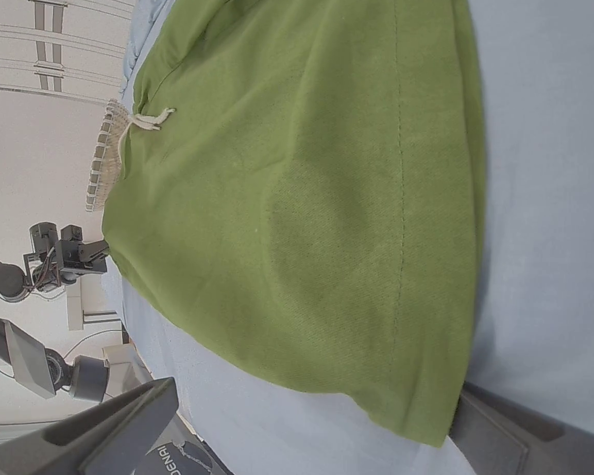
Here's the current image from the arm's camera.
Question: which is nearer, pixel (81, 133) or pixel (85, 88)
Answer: pixel (85, 88)

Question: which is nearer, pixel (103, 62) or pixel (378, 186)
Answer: pixel (378, 186)

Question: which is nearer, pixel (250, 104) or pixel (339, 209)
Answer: pixel (339, 209)

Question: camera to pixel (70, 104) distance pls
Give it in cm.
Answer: 184 centimetres

